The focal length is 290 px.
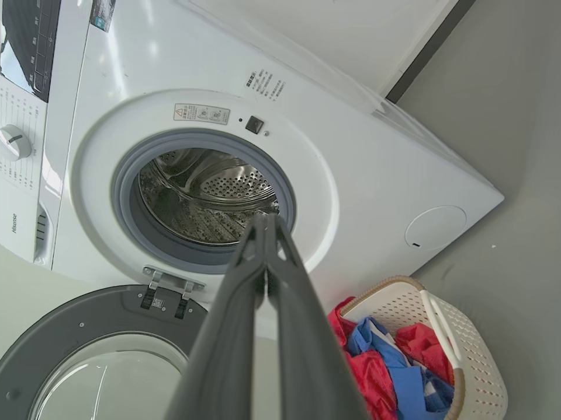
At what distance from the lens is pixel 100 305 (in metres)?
0.55

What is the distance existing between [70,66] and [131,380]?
54.6cm

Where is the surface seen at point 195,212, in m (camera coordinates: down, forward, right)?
(0.005, 0.925, -0.279)

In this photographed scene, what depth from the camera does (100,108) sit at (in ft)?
1.29

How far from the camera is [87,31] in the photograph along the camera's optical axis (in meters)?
0.34

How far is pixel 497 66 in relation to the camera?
691 mm

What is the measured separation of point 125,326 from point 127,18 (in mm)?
533

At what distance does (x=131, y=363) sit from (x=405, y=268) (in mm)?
585

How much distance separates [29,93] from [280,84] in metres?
0.36

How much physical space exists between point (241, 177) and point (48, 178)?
537 millimetres

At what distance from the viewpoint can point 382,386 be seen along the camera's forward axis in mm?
533

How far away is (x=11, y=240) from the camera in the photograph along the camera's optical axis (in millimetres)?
550

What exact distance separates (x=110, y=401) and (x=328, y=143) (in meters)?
0.60

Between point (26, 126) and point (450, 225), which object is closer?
point (26, 126)

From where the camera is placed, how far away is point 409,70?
3.129ft

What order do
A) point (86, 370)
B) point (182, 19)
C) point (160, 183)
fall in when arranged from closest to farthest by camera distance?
point (182, 19)
point (86, 370)
point (160, 183)

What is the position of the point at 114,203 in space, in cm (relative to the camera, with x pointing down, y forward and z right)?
(-1.2, 52.0, -31.3)

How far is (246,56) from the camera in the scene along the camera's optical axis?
36.2 centimetres

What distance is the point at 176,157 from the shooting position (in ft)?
2.90

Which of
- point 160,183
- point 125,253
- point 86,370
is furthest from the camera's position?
point 160,183

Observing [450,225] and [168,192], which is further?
[168,192]

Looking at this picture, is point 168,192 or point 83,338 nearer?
point 83,338

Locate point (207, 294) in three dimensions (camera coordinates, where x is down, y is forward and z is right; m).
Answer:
(0.202, 0.678, -0.175)
